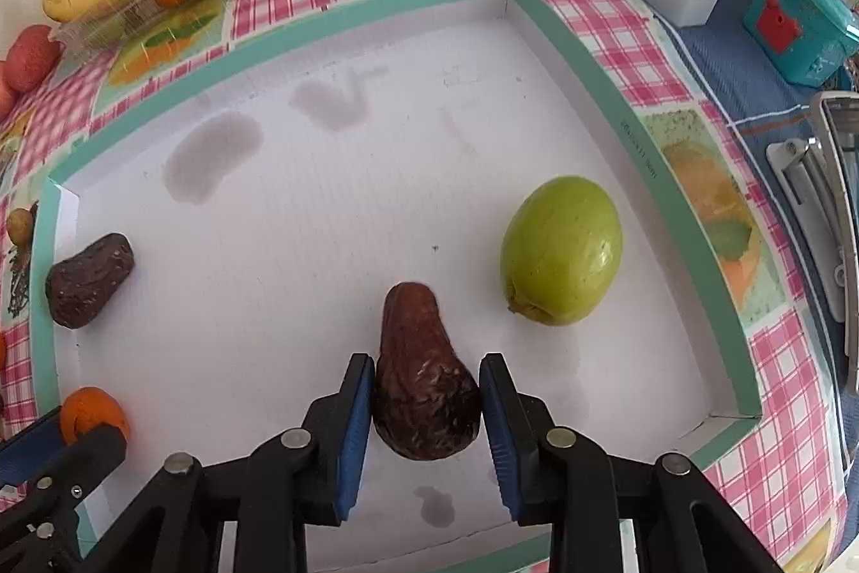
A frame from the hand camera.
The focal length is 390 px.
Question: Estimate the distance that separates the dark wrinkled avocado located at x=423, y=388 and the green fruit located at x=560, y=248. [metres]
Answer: 0.054 metres

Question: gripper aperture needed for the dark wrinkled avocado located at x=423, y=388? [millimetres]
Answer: 28 millimetres

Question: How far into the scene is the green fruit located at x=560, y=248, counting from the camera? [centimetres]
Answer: 10.6 centimetres

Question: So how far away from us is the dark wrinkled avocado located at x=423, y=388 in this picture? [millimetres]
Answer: 101 millimetres

